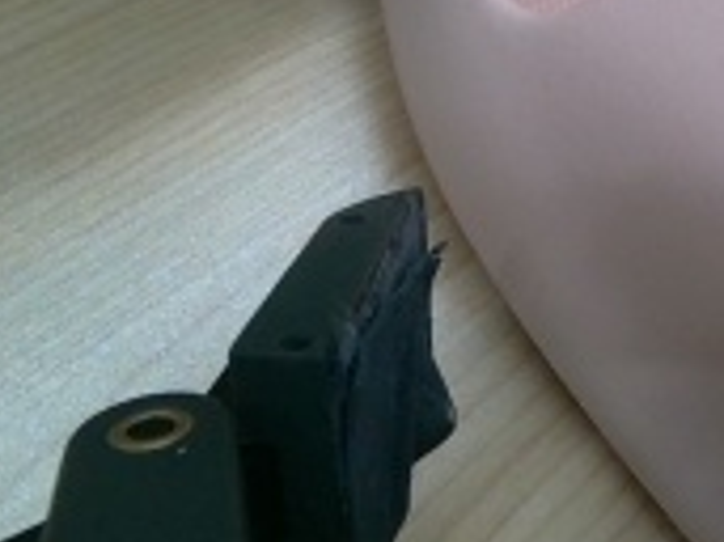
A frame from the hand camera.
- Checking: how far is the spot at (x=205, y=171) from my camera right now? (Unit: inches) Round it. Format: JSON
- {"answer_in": 6}
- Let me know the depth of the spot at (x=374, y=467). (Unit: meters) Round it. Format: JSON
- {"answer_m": 0.08}
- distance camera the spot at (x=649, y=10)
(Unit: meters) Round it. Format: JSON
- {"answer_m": 0.12}
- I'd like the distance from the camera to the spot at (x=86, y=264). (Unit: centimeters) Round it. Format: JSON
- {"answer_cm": 15}
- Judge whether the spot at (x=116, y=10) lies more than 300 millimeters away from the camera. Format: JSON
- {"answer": false}
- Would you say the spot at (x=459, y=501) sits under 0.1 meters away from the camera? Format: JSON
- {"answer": false}
